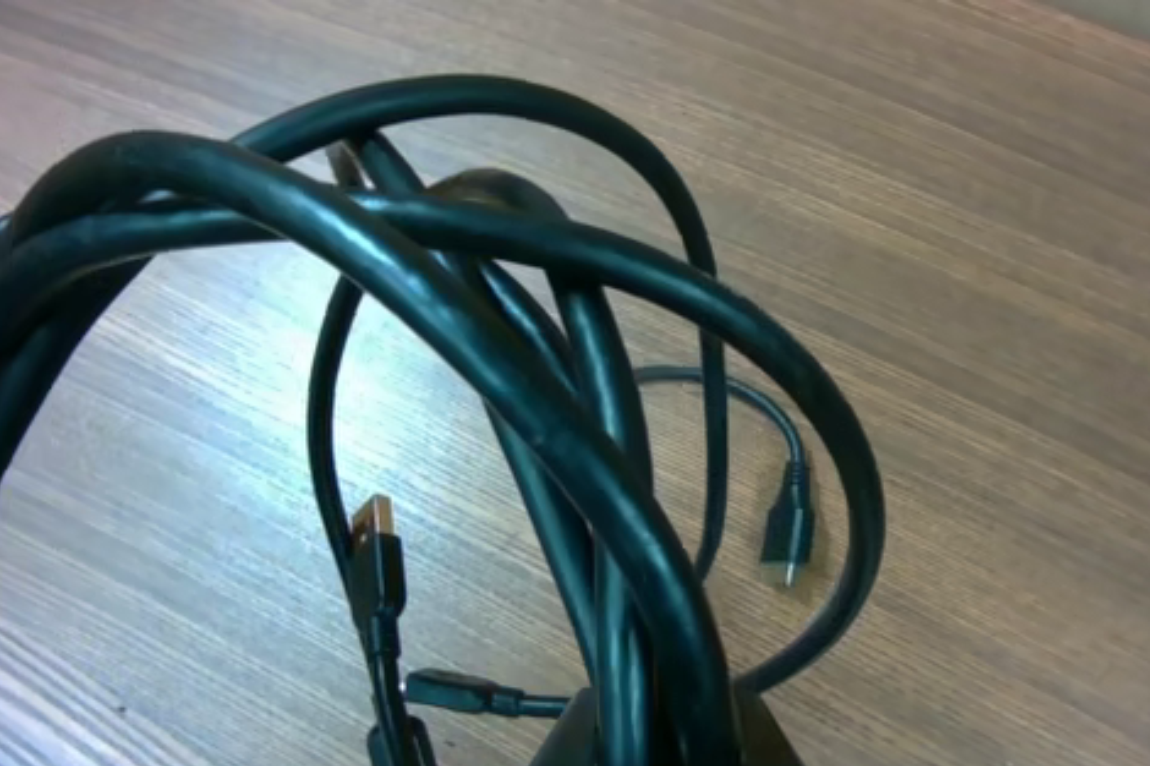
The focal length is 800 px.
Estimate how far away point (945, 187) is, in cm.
38.2
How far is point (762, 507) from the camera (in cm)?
33.3
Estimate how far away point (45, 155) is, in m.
0.40
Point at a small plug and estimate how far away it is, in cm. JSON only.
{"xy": [789, 524], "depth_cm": 32.1}
